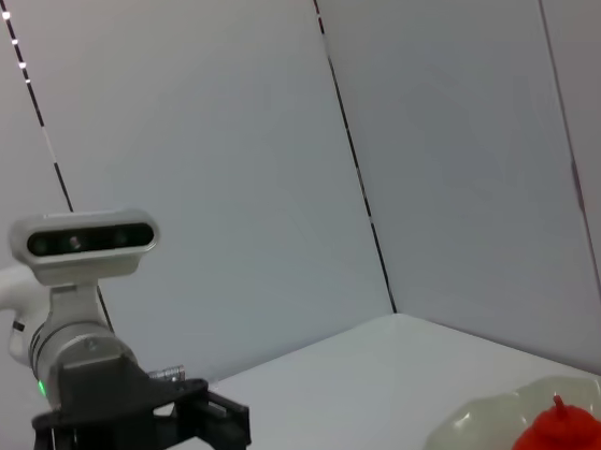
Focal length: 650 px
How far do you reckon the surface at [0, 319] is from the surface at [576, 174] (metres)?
0.709 m
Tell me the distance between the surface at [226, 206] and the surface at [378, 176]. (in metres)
0.222 m
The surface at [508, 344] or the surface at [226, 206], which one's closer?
the surface at [508, 344]
